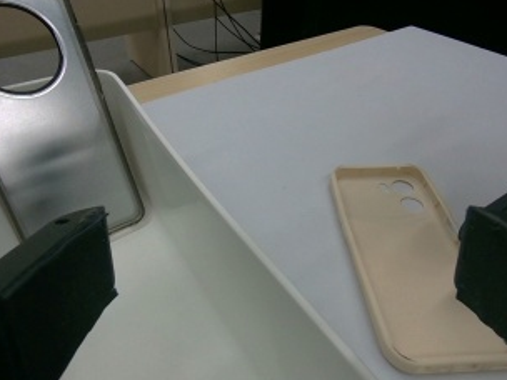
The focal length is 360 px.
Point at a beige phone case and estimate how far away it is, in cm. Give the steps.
Position in the image: (411, 260)
Endpoints: (357, 166), (459, 371)
Size in the image = √((459 - 357)² + (371 - 166)²) = 229 px
Actual size ≈ 17.1 cm
Depth = focal length · actual size / size in the image = 360 · 17.1 / 229 = 26.9 cm
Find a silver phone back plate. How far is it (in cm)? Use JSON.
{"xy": [39, 135], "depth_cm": 22.8}
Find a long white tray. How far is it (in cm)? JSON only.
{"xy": [177, 200], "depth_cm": 19.8}
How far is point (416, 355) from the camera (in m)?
0.202
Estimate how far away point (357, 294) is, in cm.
23.2
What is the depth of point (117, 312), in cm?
21.5
